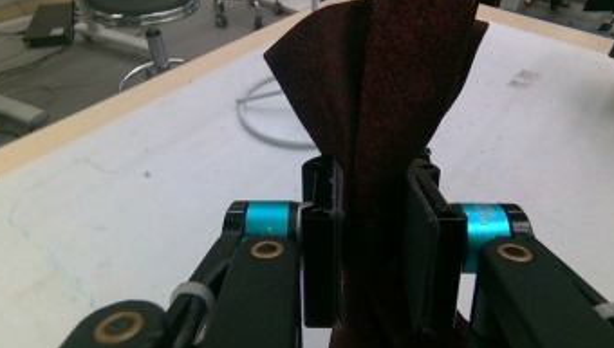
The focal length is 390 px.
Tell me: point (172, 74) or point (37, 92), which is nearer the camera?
It looks like point (172, 74) is nearer.
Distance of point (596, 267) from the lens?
That's 26.7 cm.
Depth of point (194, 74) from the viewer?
It's about 49.4 cm away.
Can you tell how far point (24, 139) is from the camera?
Roughly 40.3 cm from the viewpoint.
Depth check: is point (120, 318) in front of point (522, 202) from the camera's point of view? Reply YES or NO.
YES
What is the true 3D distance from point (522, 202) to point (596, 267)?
Estimated: 6.9 cm.
